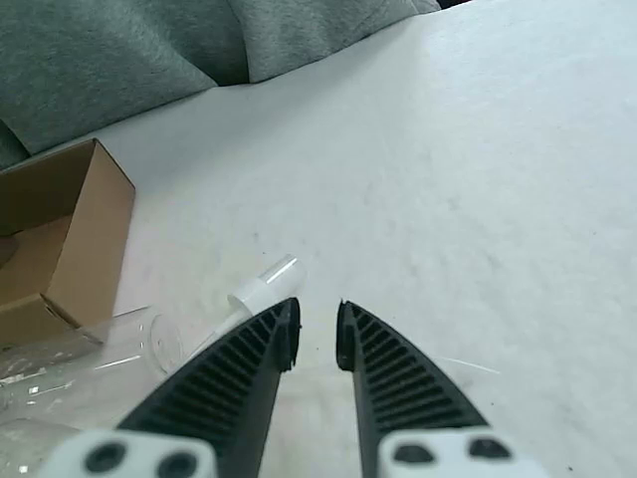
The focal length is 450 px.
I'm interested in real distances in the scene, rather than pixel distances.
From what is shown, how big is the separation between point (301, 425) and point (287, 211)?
14.4 cm

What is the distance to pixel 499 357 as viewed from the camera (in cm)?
19.8

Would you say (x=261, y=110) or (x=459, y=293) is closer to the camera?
(x=459, y=293)

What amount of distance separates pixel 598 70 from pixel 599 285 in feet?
0.62

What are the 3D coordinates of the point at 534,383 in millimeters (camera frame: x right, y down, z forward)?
(85, 60, 186)

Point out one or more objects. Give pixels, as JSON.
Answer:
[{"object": "box", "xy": [60, 229]}]

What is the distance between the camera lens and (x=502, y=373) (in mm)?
193

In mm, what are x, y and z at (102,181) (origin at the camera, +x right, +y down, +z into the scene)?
(-159, -41, 316)

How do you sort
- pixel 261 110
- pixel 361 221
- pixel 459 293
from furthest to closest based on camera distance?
pixel 261 110 → pixel 361 221 → pixel 459 293

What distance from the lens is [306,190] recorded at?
0.31 meters

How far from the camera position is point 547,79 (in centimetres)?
32.5

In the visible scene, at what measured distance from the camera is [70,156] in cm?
33.1

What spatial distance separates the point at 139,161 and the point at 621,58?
388 mm

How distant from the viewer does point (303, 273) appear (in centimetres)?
25.6

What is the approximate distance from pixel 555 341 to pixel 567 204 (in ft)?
0.28

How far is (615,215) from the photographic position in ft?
0.76

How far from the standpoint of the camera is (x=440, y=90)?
1.152ft

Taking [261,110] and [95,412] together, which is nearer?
[95,412]
